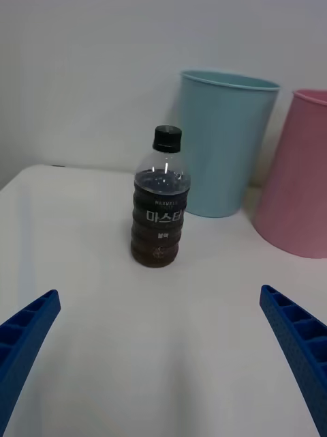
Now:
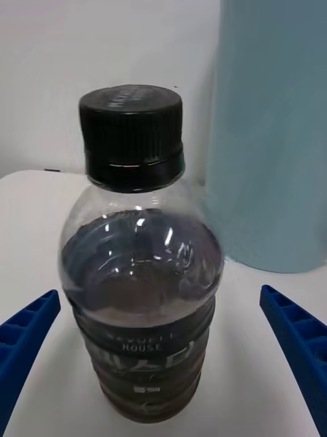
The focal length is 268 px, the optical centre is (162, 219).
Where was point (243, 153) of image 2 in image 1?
[192, 152]
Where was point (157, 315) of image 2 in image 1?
[173, 191]
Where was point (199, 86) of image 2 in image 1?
[164, 116]
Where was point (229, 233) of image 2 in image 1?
hidden
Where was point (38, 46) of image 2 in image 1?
[63, 84]
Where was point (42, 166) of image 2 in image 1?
[51, 163]
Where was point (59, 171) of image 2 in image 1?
[64, 166]
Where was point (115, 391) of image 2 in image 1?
[147, 243]
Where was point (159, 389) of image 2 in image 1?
[167, 235]
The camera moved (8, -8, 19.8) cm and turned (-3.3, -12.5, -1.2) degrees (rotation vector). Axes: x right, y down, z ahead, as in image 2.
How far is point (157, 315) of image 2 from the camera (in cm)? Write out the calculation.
In image 1: (173, 191)
Lens distortion: small
Corrected for the turn = (173, 191) rotated by (3.3, 12.5, 1.2) degrees = (234, 175)
Parallax in y = 175 − 315 = -140 px
Pixels from centre = 175 − 219 = -44 px
Depth = (focal length × move down − pixels from centre × move ahead) ÷ parallax = (268 × (-8) − (-44) × 19.8) ÷ (-140) = (-2144 − (-871.2)) ÷ (-140) = -1272.8 ÷ (-140) = 9.1 cm
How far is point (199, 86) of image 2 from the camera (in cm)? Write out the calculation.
In image 1: (164, 116)
Lens distortion: small
Corrected for the turn = (164, 116) rotated by (3.3, 12.5, 1.2) degrees = (227, 95)
Parallax in x = 227 − 199 = 28 px
Pixels from centre = 227 − 162 = 65 px
Depth = (focal length × move right − pixels from centre × move ahead) ÷ parallax = (268 × 8 − 65 × 19.8) ÷ 28 = (2144 − 1287) ÷ 28 = 857 ÷ 28 = 30.6 cm
